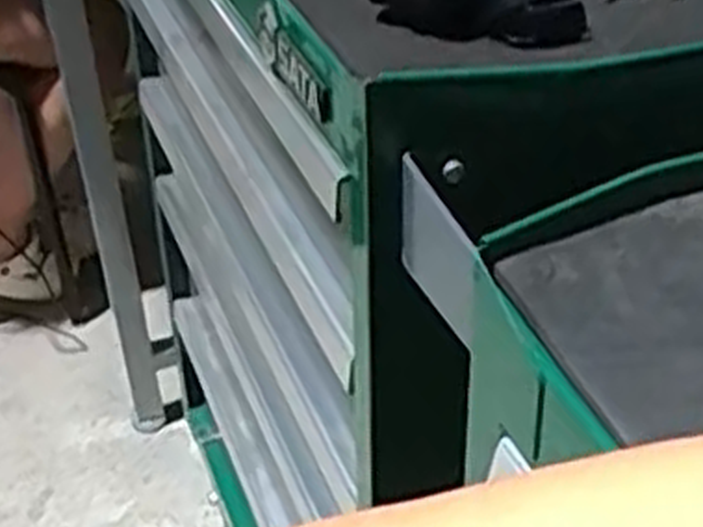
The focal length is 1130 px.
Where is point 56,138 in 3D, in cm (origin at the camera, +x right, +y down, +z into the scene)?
(-41.5, -17.6, 161.2)

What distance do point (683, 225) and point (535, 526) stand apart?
20.1cm

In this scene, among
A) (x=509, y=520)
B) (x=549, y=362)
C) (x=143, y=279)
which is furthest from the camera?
(x=143, y=279)

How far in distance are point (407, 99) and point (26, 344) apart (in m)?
1.491

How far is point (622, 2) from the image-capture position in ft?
1.813

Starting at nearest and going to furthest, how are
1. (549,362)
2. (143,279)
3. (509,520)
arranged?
1. (509,520)
2. (549,362)
3. (143,279)

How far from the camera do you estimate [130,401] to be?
1.602 metres

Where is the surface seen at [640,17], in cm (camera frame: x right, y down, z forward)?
(13.9, -11.8, 54.1)

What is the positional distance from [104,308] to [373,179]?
1.367 metres

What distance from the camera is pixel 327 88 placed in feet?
1.686

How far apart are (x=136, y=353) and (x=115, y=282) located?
0.104 meters

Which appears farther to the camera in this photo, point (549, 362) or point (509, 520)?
point (549, 362)

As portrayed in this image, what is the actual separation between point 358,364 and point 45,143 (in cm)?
117.5

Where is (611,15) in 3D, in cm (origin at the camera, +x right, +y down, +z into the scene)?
(12.4, -11.8, 54.0)

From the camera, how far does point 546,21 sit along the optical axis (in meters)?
0.505

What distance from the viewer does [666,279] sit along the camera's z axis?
1.178 ft

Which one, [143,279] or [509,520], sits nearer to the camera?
[509,520]

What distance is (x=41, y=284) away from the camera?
1.851 meters

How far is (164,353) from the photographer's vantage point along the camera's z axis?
5.114 feet

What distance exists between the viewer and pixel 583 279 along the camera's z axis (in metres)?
0.355

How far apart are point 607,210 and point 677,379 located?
0.282 feet

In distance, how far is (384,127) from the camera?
0.472 meters
